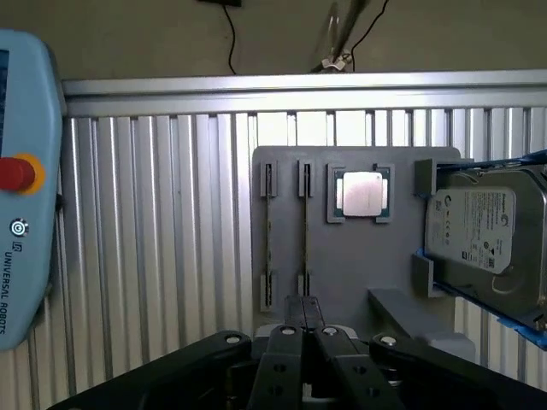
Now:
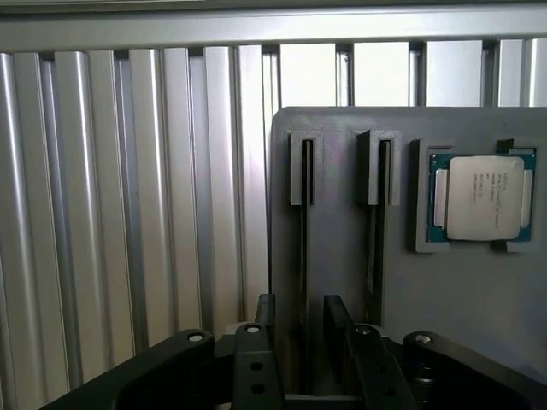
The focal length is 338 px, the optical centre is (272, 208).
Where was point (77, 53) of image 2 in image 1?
[150, 117]
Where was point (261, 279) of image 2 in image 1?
[247, 239]
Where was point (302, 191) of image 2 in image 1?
[266, 189]
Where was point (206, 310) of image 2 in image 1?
[216, 257]
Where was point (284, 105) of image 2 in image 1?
[259, 145]
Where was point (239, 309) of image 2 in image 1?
[235, 256]
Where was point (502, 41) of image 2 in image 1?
[376, 111]
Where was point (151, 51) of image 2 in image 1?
[189, 116]
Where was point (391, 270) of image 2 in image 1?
[317, 233]
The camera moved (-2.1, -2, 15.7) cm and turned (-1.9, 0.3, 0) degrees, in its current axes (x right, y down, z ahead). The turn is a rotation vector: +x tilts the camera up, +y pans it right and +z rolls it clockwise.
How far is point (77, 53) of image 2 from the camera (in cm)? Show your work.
In image 1: (150, 117)
Lens distortion: small
Without the rotation = (150, 117) rotated by (1.9, -0.3, 0) degrees = (147, 105)
Parallax in x = 147 - 77 = 70 px
Pixels from centre = 147 - 272 = -125 px
Depth = (focal length * move right - pixels from centre * move ahead) / parallax = (338 * (-2.1) - (-125) * 15.7) / 70 = (-709.8 - (-1962.5)) / 70 = 1252.7 / 70 = 17.9 cm
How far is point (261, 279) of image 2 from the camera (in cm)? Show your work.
In image 1: (247, 239)
Lens distortion: small
Without the rotation = (247, 239) rotated by (1.9, -0.3, 0) degrees = (245, 228)
Parallax in y = 228 - 279 = -51 px
Pixels from centre = 228 - 208 = 20 px
Depth = (focal length * move down - pixels from centre * move ahead) / parallax = (338 * (-2) - 20 * 15.7) / (-51) = (-676 - 314) / (-51) = -990 / (-51) = 19.4 cm
